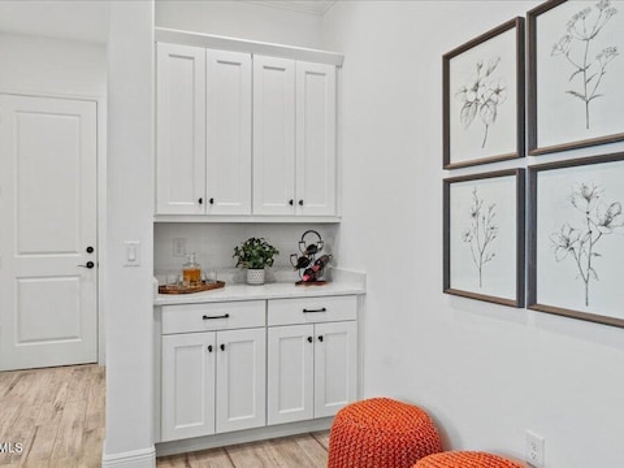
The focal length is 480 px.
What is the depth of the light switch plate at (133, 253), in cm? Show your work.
Endpoints: (132, 240), (132, 266)
True size ~ 12.8 cm
Size in pixels = 266 - 240 = 26 px
Depth = focal length * true size / size in pixels = 480 * 12.8 / 26 = 236.3 cm
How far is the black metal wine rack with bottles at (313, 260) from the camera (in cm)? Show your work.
Endpoints: (311, 229), (311, 284)
True size ~ 36.9 cm
Size in pixels = 284 - 229 = 55 px
Depth = focal length * true size / size in pixels = 480 * 36.9 / 55 = 322.0 cm
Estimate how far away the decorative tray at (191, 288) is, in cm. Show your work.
Endpoints: (157, 290), (225, 285)
True size ~ 38.7 cm
Size in pixels = sqrt((225 - 157)**2 + (290 - 285)**2) = 68 px
Depth = focal length * true size / size in pixels = 480 * 38.7 / 68 = 273.2 cm
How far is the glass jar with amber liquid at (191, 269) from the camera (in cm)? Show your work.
Endpoints: (192, 252), (191, 285)
True size ~ 19.6 cm
Size in pixels = sqrt((192 - 191)**2 + (285 - 252)**2) = 33 px
Depth = focal length * true size / size in pixels = 480 * 19.6 / 33 = 285.1 cm
